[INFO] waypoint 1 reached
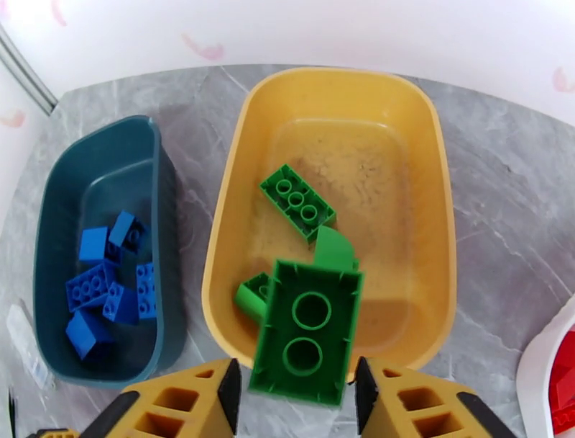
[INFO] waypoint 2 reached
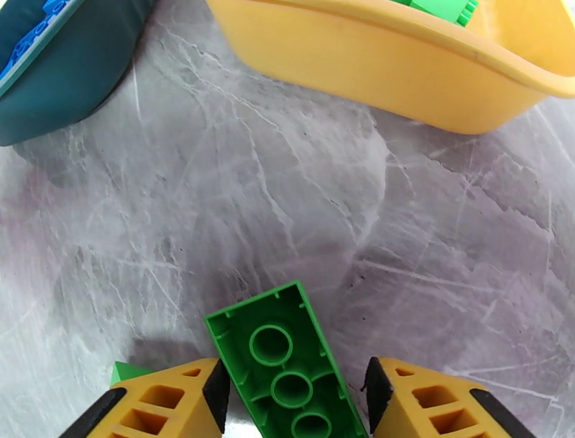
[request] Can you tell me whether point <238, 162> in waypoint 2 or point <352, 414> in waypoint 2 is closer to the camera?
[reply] Point <352, 414> in waypoint 2, by the look of it.
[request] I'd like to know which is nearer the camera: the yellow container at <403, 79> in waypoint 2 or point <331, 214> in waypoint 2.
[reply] The yellow container at <403, 79> in waypoint 2, by the look of it.
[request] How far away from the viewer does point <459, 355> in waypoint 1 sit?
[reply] Roughly 208 millimeters.
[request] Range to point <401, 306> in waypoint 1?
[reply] Depth: 227 millimeters.
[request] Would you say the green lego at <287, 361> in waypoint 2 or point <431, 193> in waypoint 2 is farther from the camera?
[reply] It would be point <431, 193> in waypoint 2.
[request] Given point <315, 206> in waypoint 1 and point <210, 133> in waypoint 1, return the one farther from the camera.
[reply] Looks like point <210, 133> in waypoint 1.
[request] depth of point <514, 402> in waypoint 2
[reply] It's roughly 94 millimeters from the lens.
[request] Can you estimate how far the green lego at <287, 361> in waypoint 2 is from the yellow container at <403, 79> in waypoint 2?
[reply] 93 millimeters or so.
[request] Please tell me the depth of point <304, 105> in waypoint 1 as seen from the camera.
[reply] Roughly 283 millimeters from the viewpoint.
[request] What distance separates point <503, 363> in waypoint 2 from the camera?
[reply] About 98 millimeters from the camera.
